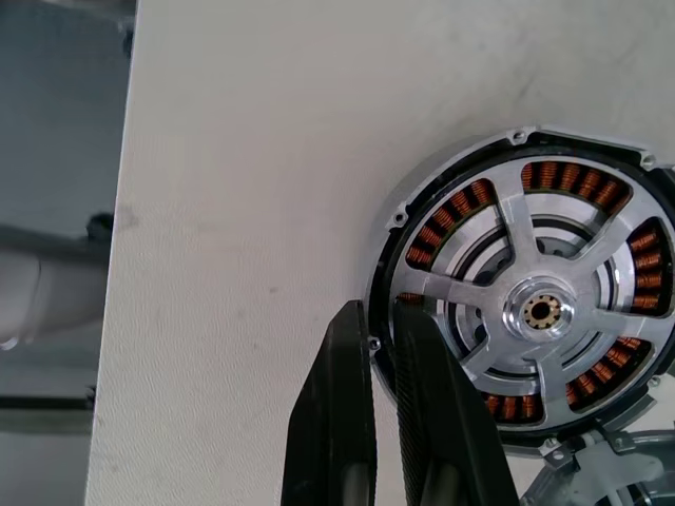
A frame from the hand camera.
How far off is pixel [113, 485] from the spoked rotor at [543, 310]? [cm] 13.1 cm
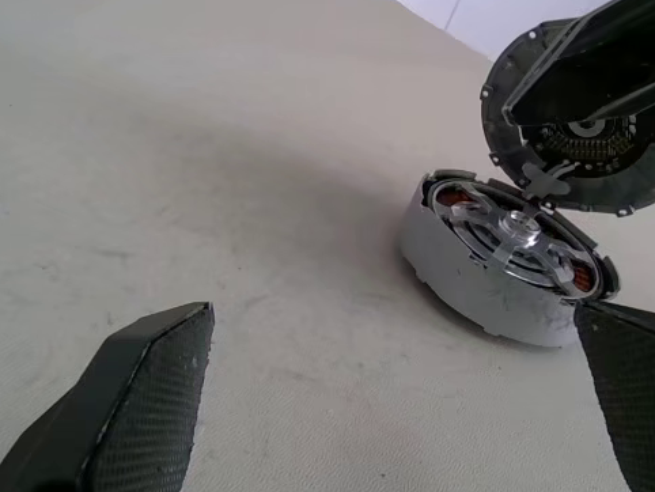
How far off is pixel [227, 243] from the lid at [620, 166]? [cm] 14.3 cm
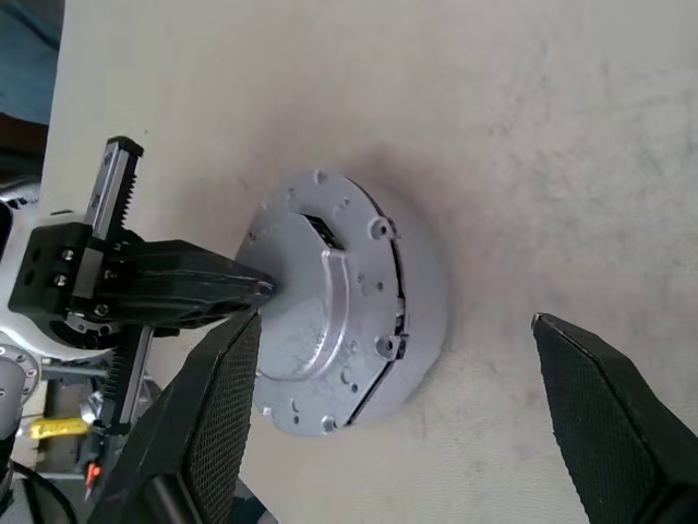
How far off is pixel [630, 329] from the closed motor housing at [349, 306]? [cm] 8.0 cm
